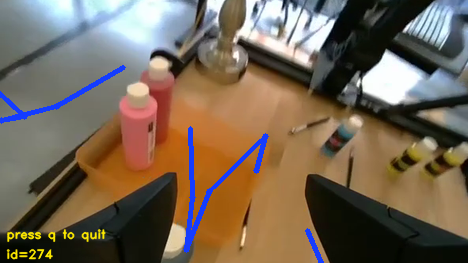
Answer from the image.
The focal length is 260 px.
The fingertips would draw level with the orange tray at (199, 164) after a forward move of 33 cm.
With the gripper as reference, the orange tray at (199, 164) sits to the left.
